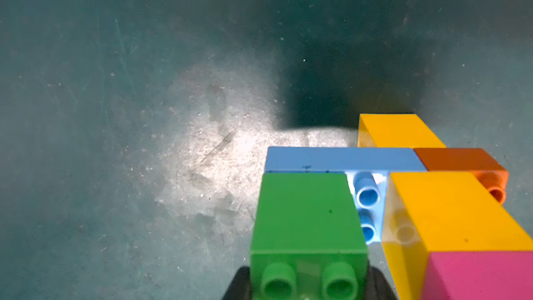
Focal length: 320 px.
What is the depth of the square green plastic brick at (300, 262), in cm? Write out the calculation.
True size ≈ 3.1 cm
Endpoints: (250, 262), (367, 262)
Size in the image = 367 - 250 = 117 px
Distance from the camera = focal length × true size / size in the image = 320 × 3.1 / 117 = 8.5 cm
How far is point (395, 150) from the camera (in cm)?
13.1
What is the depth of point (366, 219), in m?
0.121
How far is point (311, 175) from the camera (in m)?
0.113
